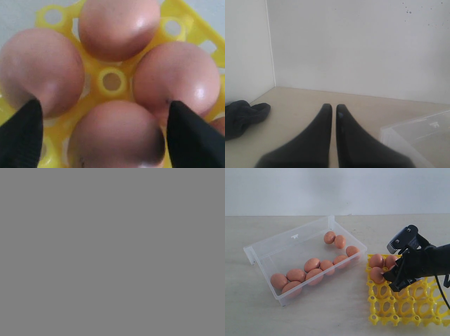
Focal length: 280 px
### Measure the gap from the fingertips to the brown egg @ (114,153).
1.7 centimeters

